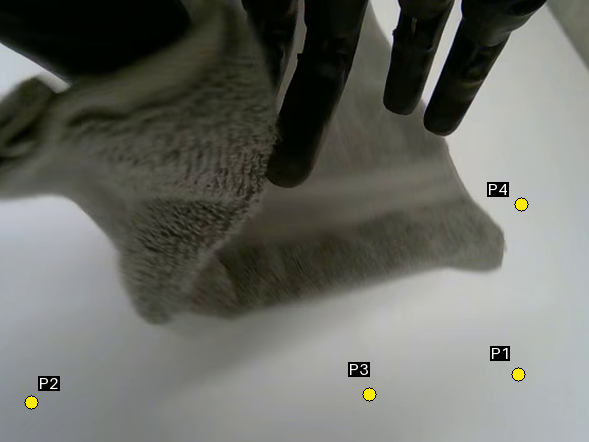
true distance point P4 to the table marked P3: 24.9 cm
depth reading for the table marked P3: 24.5 cm
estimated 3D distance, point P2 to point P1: 30.2 cm
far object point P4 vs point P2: point P4
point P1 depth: 29.6 cm
